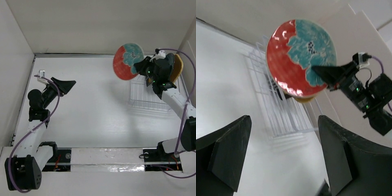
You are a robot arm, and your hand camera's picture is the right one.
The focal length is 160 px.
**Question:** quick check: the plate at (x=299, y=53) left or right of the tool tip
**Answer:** Right.

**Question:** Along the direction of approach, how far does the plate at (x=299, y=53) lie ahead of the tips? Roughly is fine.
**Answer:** 0.31 meters.

